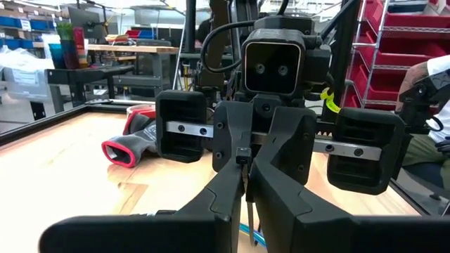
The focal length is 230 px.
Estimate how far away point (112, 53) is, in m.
2.52
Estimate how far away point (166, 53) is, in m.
2.45
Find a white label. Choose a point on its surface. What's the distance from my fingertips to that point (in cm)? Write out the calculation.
Where the fingertips would meet: pixel (248, 168), depth ≈ 11.0 cm
White label: pixel (25, 77), depth ≈ 164.8 cm
Ahead = object depth - fingertip depth = 164.8 - 11.0 = 153.8 cm
Right of the fingertips ≈ -148.5 cm
Down from the fingertips ≈ -39.4 cm
Distance = √(ahead² + right² + down²) = √(153.8² + (-148.5)² + (-39.4)²) = 217.4 cm
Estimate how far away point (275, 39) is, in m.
0.17
